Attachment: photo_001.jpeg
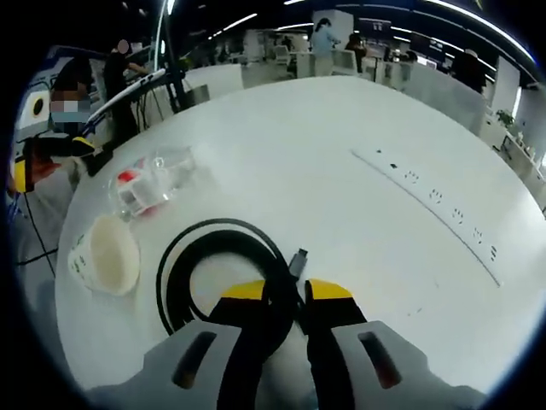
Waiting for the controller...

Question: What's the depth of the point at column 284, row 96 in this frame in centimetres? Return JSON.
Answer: {"answer_cm": 41.8}

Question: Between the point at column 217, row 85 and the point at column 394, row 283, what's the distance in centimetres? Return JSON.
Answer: {"answer_cm": 199.7}

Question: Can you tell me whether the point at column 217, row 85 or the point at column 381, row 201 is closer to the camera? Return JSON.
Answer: {"answer": "point at column 381, row 201"}

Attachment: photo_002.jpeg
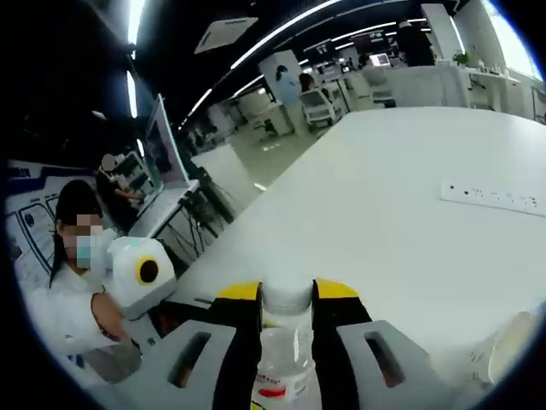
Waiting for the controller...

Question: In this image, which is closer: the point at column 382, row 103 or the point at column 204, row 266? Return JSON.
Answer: {"answer": "point at column 204, row 266"}

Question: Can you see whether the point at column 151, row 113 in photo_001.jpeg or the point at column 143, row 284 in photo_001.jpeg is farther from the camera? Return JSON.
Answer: {"answer": "point at column 151, row 113 in photo_001.jpeg"}

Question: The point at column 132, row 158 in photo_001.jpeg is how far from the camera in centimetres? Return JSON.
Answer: {"answer_cm": 28.0}

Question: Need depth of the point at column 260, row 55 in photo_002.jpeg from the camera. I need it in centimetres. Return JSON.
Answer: {"answer_cm": 401.1}

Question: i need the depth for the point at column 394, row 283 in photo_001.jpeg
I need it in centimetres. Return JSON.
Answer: {"answer_cm": 11.3}

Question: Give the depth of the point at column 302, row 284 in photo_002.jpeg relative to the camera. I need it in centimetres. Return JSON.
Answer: {"answer_cm": 10.1}

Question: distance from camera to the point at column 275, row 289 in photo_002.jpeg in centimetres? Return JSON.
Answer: {"answer_cm": 9.9}

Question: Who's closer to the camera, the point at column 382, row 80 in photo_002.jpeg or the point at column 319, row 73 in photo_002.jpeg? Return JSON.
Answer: {"answer": "point at column 382, row 80 in photo_002.jpeg"}

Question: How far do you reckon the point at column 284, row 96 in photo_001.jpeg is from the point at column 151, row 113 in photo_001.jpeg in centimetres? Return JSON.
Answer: {"answer_cm": 141.3}

